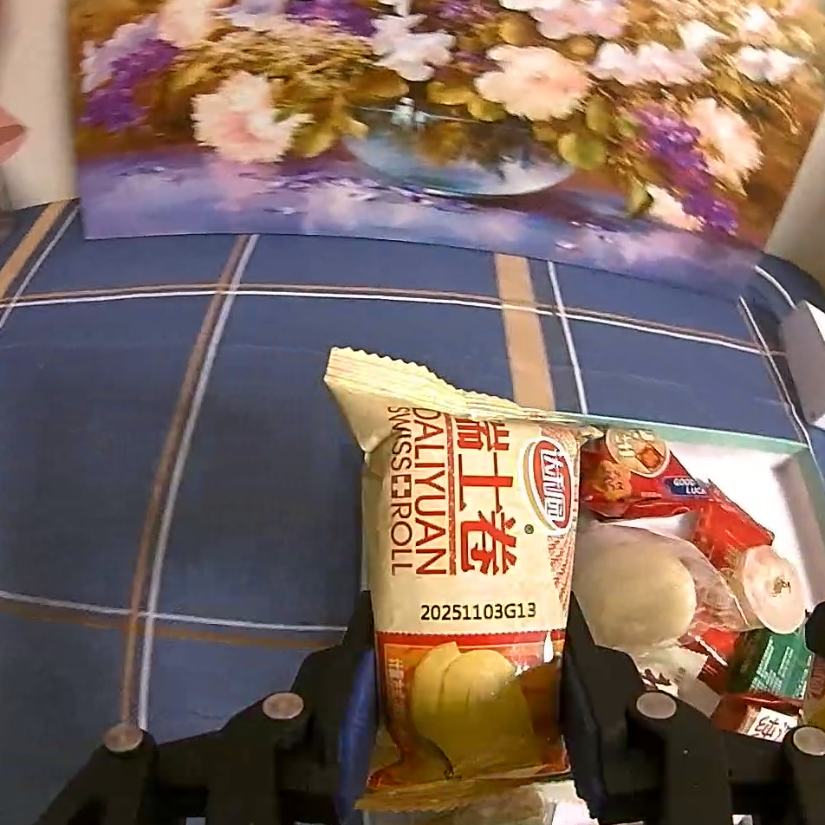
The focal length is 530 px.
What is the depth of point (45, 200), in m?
0.36
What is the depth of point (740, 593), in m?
0.23
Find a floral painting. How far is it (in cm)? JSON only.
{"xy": [577, 68], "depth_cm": 28.5}
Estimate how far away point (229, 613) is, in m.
0.23
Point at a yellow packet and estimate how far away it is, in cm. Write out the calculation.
Position in the image: (471, 498)
Edges: (368, 580), (572, 564)
Size in the image = sqrt((572 - 368)**2 + (580 - 564)**2) = 205 px
Physical size ~ 3.9 cm
Distance from the camera = focal length * physical size / size in the image = 530 * 3.9 / 205 = 10.1 cm
